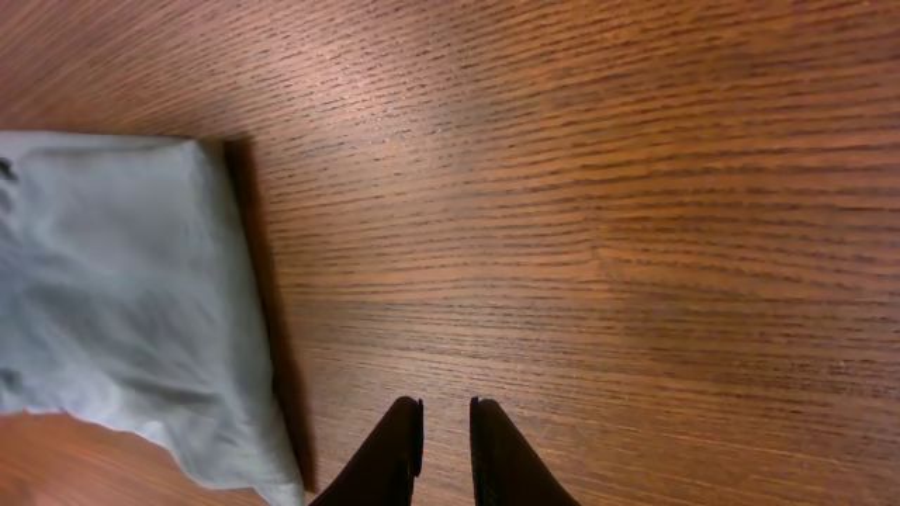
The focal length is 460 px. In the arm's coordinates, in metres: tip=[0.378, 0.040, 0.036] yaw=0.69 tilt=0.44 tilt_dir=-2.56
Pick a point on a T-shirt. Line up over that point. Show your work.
T-shirt: pixel (114, 281)
Where the gripper would land: (515, 315)
Offset right in the picture ≈ -0.211 m
Offset up in the picture ≈ -0.034 m (as if seen from straight overhead; perspective puts the point's pixel above the landing spot)
Picture right, in the arm's axes = (cos(yaw), sin(yaw)) = (cos(0.69), sin(0.69)) = (0.771, 0.637)
Picture up, in the arm's axes = (-sin(yaw), cos(yaw)) = (-0.637, 0.771)
Move = offset right × picture right + offset up × picture up = -0.211 × (0.771, 0.637) + (-0.034) × (-0.637, 0.771) = (-0.141, -0.161) m
Goal = tip + move = (0.378, 0.040) + (-0.141, -0.161) = (0.237, -0.121) m
Length of the move = √((-0.141)² + (-0.161)²) = 0.214 m
Lined up already (within 0.02 m)? 0.214 ≥ 0.02, so no
